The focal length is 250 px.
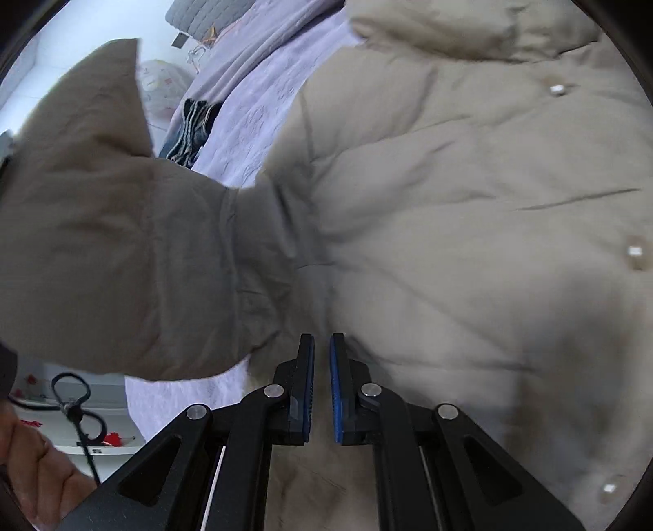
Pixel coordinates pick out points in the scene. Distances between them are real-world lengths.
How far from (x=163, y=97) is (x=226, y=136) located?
5.609 ft

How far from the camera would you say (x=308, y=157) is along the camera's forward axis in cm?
14.6

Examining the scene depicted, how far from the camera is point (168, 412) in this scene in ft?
1.055

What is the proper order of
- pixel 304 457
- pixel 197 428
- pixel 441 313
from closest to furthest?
pixel 197 428 < pixel 441 313 < pixel 304 457

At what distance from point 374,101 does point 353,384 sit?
0.143 metres

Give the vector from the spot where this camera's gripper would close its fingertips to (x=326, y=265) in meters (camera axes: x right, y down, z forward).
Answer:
(0.002, -0.043, 0.003)

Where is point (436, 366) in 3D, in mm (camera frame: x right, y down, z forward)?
(48, 36, 91)

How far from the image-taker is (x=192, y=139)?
421 millimetres

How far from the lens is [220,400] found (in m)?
0.215

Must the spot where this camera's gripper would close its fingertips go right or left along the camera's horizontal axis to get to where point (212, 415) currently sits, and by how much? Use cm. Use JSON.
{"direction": "left", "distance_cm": 3.5}

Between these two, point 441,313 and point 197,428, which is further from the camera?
point 441,313

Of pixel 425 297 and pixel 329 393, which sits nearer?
pixel 425 297

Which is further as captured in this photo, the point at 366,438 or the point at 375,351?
the point at 375,351

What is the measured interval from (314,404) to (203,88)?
2.399 ft

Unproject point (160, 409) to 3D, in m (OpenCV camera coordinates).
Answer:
(-0.301, 0.245, 0.356)

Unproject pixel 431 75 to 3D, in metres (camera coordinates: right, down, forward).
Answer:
(0.061, -0.113, 0.096)

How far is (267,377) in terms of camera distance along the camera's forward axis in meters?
0.146

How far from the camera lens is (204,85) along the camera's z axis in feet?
1.535

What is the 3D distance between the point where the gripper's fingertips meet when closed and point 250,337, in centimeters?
4.7

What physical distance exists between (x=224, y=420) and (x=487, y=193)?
0.426 ft

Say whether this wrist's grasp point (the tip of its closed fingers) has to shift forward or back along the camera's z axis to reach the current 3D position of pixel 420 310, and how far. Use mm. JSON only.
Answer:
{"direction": "back", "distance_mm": 31}

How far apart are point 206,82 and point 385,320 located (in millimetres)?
717

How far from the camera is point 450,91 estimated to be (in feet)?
0.305

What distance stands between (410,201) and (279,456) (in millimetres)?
165

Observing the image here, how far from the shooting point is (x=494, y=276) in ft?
0.258

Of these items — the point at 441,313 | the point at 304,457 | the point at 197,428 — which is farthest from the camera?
the point at 304,457

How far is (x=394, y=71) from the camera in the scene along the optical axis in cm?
10.4
